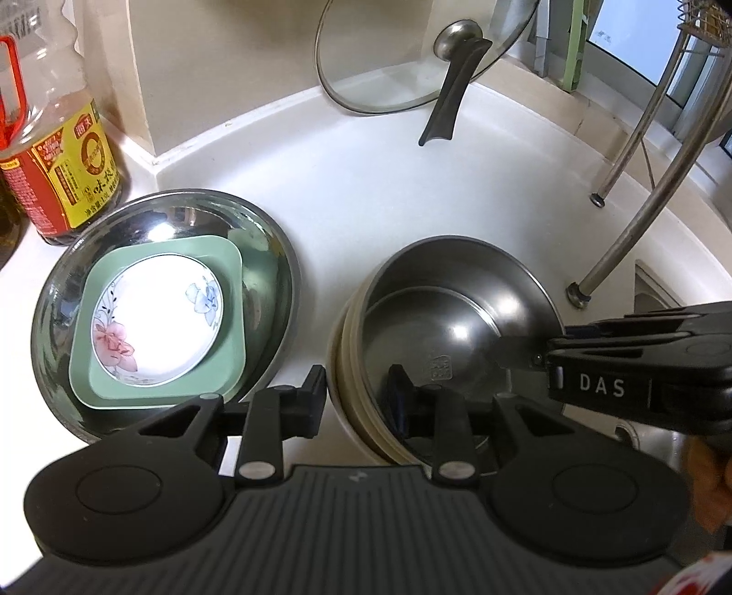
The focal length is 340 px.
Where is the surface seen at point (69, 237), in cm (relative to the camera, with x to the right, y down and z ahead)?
(-28.5, -5.1, 24.2)

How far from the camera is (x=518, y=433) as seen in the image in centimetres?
6.9

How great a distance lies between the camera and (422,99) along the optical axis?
1.588 ft

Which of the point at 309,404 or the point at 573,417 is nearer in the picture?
the point at 309,404

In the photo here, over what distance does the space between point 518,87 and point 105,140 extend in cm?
57.8

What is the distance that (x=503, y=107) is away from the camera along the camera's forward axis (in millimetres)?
469

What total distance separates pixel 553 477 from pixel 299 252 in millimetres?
259

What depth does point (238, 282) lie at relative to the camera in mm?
240

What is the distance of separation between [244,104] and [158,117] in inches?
3.84

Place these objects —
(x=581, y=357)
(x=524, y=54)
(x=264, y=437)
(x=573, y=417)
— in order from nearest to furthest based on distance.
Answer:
1. (x=264, y=437)
2. (x=581, y=357)
3. (x=573, y=417)
4. (x=524, y=54)

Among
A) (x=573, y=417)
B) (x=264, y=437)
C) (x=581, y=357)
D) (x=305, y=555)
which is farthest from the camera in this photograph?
(x=573, y=417)

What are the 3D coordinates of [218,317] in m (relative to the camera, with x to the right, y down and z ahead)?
(-0.094, 0.019, 0.213)

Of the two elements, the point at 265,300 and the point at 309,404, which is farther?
the point at 265,300

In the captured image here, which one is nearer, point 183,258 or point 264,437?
point 264,437

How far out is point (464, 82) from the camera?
1.137ft

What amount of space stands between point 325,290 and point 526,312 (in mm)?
153

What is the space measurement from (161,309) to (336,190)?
207 mm

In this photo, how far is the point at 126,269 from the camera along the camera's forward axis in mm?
220

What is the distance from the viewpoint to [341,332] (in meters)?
0.15

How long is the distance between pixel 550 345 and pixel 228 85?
0.33m

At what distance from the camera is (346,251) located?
0.957ft

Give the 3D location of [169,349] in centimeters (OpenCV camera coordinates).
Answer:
(-13.4, 4.3, 21.1)

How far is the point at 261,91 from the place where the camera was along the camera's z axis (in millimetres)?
299
